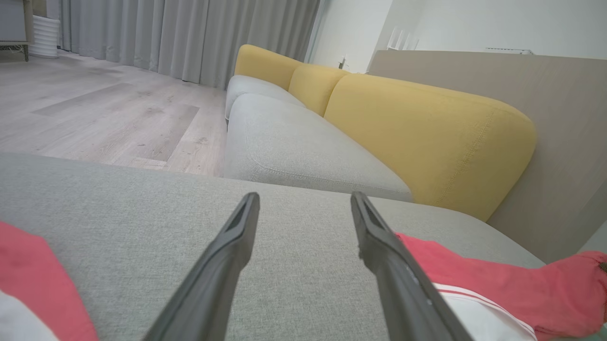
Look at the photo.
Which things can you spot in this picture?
I can see a grey and yellow sofa, red and white fabric, grey curtains, a wooden floor and two dark gripper fingers.

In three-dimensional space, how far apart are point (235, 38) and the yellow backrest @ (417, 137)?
10.2 ft.

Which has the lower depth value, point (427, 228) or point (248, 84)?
Point (427, 228).

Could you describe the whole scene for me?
The camera looks along a grey sofa with yellow backrests in a room with a pale wooden floor and grey curtains. Red and white fabric lies on the seat at both sides, and two dark gripper fingers reach in from the bottom of the view.

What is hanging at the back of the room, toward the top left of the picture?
Grey curtains

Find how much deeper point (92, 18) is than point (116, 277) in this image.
7.7 ft.

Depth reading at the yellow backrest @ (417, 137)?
2.7 ft.

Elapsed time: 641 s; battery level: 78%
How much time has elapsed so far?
The elapsed time is 641 s.

